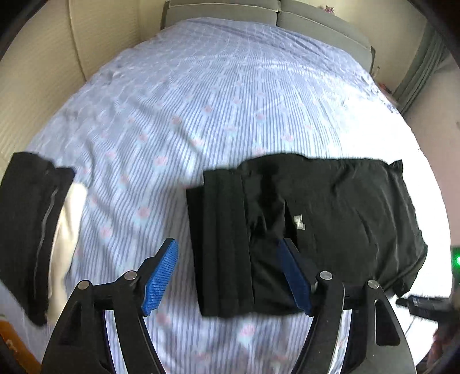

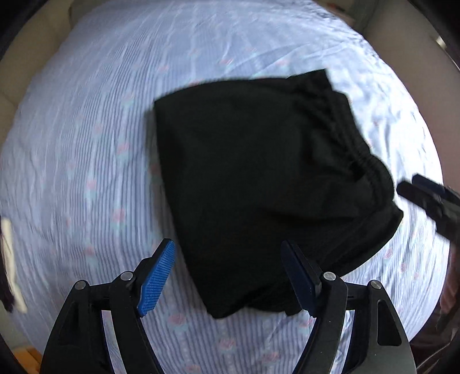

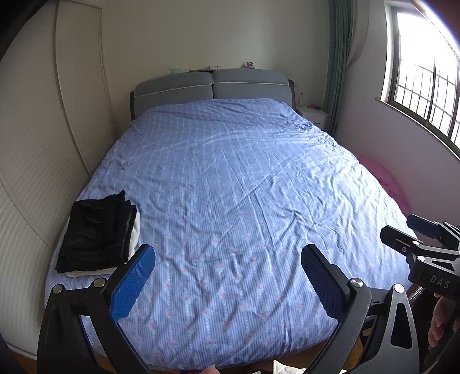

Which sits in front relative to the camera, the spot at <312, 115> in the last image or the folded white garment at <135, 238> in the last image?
the folded white garment at <135, 238> in the last image
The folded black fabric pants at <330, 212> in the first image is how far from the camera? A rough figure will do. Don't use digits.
nine inches
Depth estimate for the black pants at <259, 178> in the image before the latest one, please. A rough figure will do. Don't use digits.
seven inches
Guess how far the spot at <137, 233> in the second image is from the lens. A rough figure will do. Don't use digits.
seven inches
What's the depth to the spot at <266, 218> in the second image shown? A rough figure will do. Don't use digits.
seven inches
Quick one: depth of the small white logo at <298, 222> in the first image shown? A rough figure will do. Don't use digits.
eight inches
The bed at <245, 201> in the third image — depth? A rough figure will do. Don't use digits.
twenty-six inches
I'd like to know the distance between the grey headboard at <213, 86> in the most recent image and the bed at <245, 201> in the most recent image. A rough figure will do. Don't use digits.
sixty-three inches
